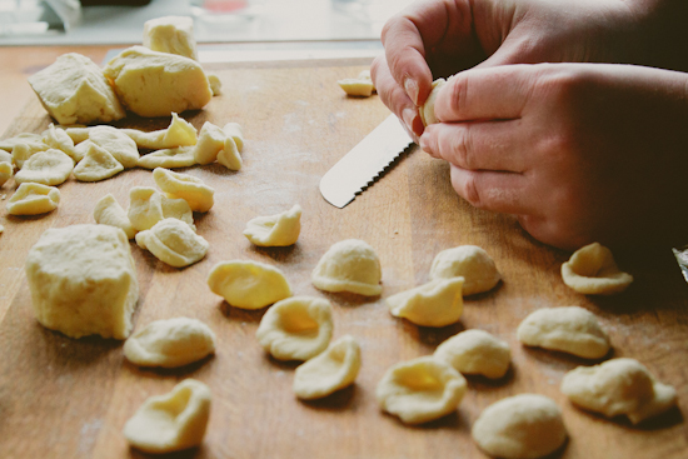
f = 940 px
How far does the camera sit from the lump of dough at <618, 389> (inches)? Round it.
12 inches
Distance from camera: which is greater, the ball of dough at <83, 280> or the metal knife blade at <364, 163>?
The metal knife blade
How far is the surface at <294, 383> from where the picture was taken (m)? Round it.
0.32 meters
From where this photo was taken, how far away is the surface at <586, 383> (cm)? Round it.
31 centimeters
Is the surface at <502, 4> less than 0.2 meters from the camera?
No
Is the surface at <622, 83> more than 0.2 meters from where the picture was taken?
Yes
